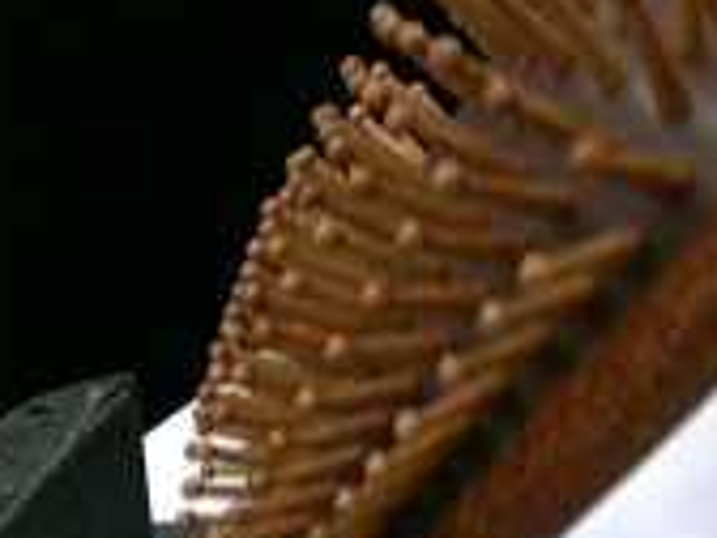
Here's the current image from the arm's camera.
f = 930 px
### Give me the depth of the thin bristle pins at x=433, y=258. (Unit: centimetres)
10.6

### Give me the depth of the point at x=603, y=245. (Unit: centimetres)
8.5

### Compute the depth of the point at x=599, y=78 in camera coordinates. (Unit: centimetres)
9.3

### Which of the point at x=484, y=501 and the point at x=258, y=134 is at the greater distance from the camera?
point at x=258, y=134

### Depth of the point at x=574, y=130 from the viewer, in centimetres?
9.3

### From where the camera sits, does the point at x=561, y=467 lie nearer than the point at x=612, y=505? Return a boolean.
true

